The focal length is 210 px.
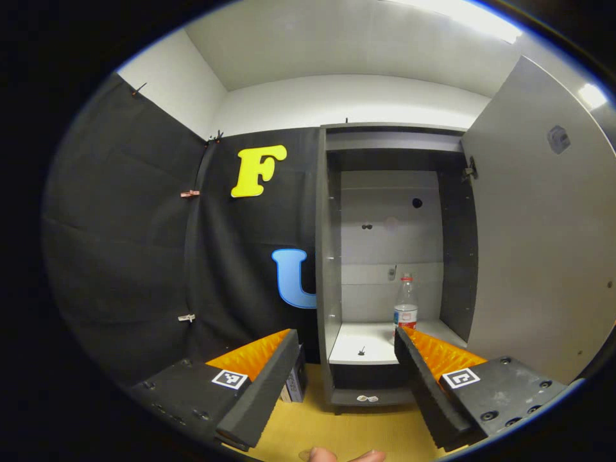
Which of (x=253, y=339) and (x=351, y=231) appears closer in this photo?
(x=351, y=231)

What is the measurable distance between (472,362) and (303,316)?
33.78 inches

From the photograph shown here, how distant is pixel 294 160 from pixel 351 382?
1078mm

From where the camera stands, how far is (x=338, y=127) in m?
0.443

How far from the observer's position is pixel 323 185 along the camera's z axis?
1.413 feet

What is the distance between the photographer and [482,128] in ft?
0.864

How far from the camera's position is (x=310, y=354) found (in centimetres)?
80.8

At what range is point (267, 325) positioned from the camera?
34.44 inches

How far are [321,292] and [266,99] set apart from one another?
1398 mm

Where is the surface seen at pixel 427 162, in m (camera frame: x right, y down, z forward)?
(0.350, -0.243, 0.513)

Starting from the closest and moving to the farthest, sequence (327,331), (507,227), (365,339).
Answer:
(507,227) → (327,331) → (365,339)

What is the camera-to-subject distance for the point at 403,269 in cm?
61.1

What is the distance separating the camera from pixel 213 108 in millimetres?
1186

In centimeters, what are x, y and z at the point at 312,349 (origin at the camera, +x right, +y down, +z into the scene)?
(-0.6, 62.1, 81.0)

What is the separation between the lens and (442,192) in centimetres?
57.8

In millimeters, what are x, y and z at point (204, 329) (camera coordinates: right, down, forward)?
(-602, 598, 914)

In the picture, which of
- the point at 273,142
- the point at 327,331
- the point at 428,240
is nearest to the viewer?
the point at 327,331

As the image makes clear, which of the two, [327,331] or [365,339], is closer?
[327,331]

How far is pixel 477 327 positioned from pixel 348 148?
56.2 cm

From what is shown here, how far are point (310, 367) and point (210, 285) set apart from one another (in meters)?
0.671

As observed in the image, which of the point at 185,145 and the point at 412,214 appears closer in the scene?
the point at 412,214

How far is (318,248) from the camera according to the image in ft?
1.341

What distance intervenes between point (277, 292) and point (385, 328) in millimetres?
498
